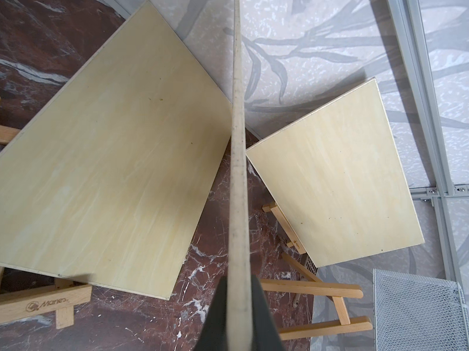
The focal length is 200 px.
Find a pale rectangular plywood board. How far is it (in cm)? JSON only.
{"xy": [85, 203], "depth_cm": 27.0}
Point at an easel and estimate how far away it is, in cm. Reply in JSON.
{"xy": [55, 297], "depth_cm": 24.1}
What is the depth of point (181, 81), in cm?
41.5
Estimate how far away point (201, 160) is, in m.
0.43
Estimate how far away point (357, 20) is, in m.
0.33
